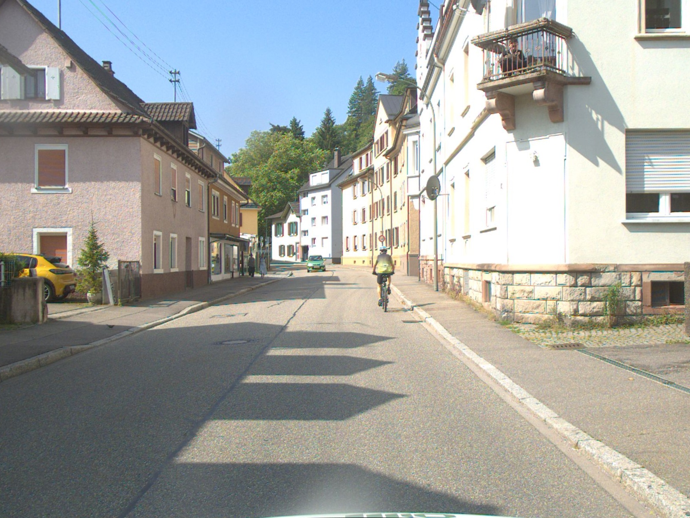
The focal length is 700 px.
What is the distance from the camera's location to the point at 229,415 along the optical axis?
675 centimetres

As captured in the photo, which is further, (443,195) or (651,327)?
(443,195)

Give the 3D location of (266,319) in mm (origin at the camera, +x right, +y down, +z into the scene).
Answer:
(-1949, 1429, 17335)

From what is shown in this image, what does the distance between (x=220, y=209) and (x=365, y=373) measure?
31.6 m

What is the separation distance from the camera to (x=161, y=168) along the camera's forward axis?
2601 centimetres

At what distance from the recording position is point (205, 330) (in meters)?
15.6

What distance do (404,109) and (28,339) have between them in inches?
1775

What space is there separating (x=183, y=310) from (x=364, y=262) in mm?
55675

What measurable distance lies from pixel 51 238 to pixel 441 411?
783 inches

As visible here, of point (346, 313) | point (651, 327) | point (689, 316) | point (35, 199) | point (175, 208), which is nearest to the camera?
point (689, 316)

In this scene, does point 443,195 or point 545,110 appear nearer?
point 545,110

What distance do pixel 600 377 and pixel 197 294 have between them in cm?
2112

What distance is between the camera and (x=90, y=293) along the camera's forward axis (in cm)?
2160

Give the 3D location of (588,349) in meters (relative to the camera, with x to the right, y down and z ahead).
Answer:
(3.77, 1.34, 10.73)

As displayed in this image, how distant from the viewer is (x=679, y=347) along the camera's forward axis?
33.8 feet

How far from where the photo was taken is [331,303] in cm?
2244

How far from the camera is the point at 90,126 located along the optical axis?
23079mm

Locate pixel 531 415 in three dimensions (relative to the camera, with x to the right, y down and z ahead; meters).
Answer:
(1.85, 1.47, 6.86)

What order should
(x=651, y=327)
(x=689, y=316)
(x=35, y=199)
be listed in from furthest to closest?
(x=35, y=199) > (x=651, y=327) > (x=689, y=316)

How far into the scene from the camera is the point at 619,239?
13.8m

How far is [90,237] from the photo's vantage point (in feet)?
71.0

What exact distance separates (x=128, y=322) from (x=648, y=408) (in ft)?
44.0

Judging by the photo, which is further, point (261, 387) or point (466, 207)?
point (466, 207)
